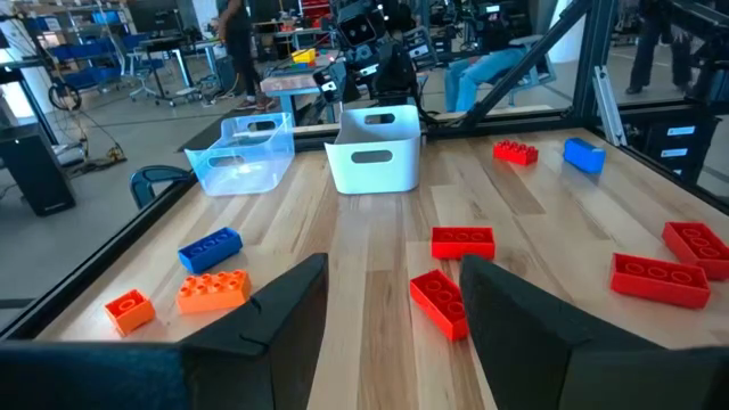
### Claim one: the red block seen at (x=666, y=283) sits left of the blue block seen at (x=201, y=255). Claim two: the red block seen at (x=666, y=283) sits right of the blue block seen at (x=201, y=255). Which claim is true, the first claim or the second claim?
the second claim

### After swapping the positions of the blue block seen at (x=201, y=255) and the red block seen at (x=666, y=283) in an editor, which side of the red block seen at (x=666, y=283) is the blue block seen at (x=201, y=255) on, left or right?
right

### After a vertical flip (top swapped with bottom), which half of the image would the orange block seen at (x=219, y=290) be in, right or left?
left

